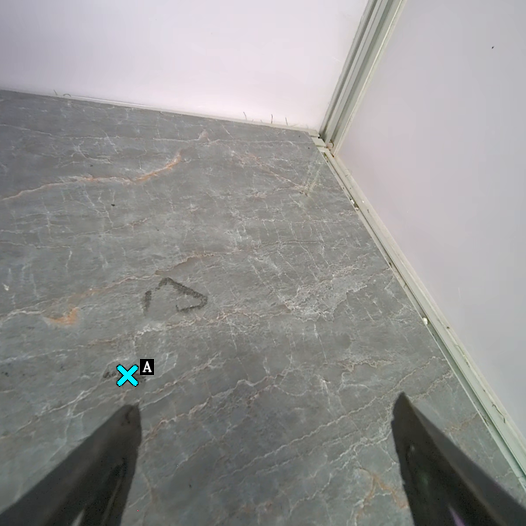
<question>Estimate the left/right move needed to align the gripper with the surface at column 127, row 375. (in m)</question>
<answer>left 0.089 m</answer>
